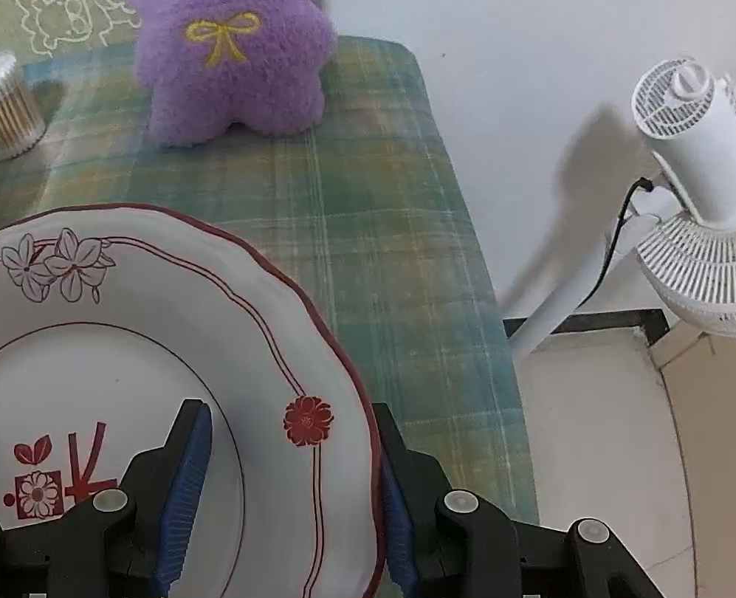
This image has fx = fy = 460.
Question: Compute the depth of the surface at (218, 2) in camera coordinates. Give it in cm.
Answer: ~21.7cm

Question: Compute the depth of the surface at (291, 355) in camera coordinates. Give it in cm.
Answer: ~10.6cm

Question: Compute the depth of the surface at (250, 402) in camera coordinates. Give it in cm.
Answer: ~11.0cm

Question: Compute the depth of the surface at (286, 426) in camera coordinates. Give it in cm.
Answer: ~10.2cm

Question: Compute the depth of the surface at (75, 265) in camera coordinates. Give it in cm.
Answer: ~12.0cm

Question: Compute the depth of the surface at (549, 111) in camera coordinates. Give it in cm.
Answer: ~48.0cm

